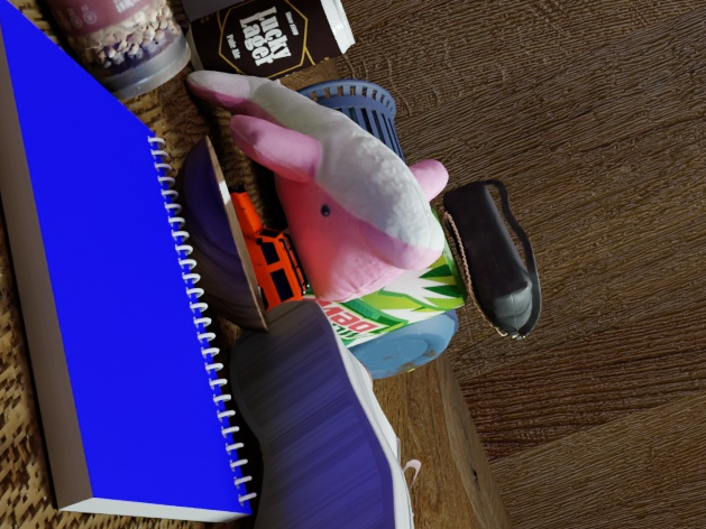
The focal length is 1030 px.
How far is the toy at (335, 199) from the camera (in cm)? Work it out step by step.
Endpoints: (206, 70), (346, 301)
Physical size ~ 19.8 cm
Size in pixels = sqrt((346 - 206)**2 + (301 - 70)**2) = 270 px
Depth = focal length * physical size / size in pixels = 1030 * 19.8 / 270 = 75.5 cm
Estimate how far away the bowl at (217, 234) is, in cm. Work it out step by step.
Endpoints: (201, 139), (263, 331)
Physical size ~ 11.6 cm
Size in pixels = sqrt((263 - 201)**2 + (331 - 139)**2) = 202 px
Depth = focal length * physical size / size in pixels = 1030 * 11.6 / 202 = 59.1 cm
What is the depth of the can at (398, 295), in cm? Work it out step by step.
Endpoints: (336, 332), (460, 272)
Physical size ~ 10.7 cm
Size in pixels = sqrt((460 - 336)**2 + (332 - 272)**2) = 138 px
Depth = focal length * physical size / size in pixels = 1030 * 10.7 / 138 = 79.9 cm
